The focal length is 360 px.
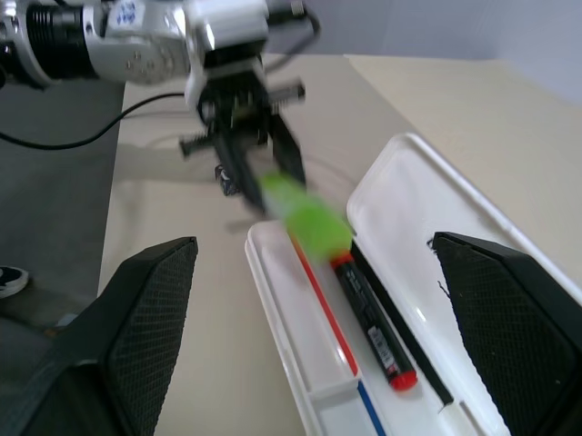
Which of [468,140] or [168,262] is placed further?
[468,140]

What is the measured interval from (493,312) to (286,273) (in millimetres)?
202

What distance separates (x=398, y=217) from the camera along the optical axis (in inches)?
10.92

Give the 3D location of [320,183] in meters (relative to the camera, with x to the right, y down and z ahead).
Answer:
(0.035, -0.033, 0.355)

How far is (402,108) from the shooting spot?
19.90 inches

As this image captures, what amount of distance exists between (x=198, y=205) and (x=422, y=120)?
1.117 ft

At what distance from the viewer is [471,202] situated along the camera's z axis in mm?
227

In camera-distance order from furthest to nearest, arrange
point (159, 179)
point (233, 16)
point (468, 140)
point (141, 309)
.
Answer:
1. point (468, 140)
2. point (159, 179)
3. point (233, 16)
4. point (141, 309)

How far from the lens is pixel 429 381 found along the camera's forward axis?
223 millimetres

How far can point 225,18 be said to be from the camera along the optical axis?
0.206m

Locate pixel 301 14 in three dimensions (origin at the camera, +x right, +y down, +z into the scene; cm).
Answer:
(1.0, -13.1, 22.9)

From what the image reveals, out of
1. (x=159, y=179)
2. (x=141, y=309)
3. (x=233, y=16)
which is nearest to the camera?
(x=141, y=309)

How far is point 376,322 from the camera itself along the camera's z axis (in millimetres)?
237

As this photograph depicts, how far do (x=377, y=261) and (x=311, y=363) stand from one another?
0.336ft

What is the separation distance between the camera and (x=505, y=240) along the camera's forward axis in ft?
0.689

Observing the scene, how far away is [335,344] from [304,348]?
0.021 m

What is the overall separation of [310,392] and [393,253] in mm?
123

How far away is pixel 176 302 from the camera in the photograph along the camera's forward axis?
8.4cm

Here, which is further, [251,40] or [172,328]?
[251,40]

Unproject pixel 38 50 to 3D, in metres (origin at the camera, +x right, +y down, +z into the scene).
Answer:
(-0.187, -0.127, 0.268)

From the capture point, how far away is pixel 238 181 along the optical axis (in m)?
0.232

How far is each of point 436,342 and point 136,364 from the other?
0.736 feet
